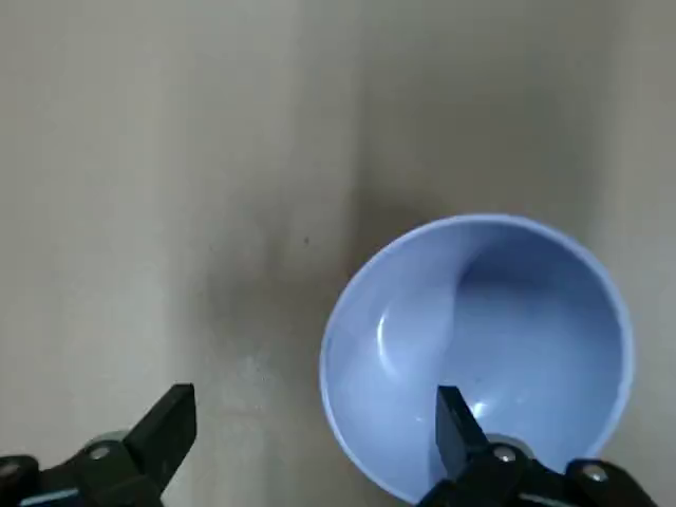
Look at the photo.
From the camera, how far is point (164, 274) (cm)? Just the number.
23.3
Which is farther out, point (70, 269) or point (521, 289)?
point (70, 269)
How much distance separates the camera from point (390, 488) (cm)? Just the number.
17.8
